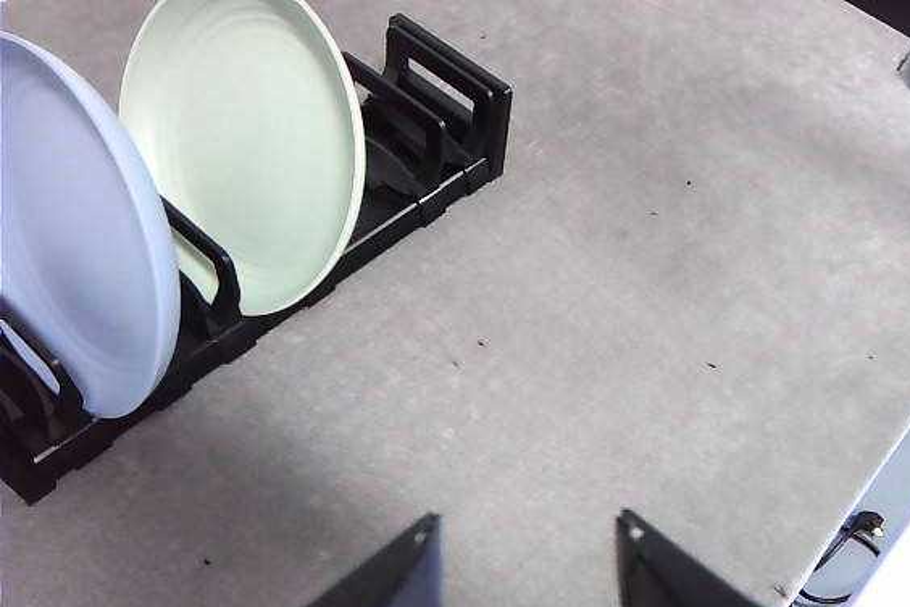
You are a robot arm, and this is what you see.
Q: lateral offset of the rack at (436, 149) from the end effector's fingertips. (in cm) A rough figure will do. 7 cm left.
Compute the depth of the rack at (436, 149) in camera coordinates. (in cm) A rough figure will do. Approx. 52 cm.
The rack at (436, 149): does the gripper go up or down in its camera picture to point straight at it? Up.
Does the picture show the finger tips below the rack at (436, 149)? Yes.
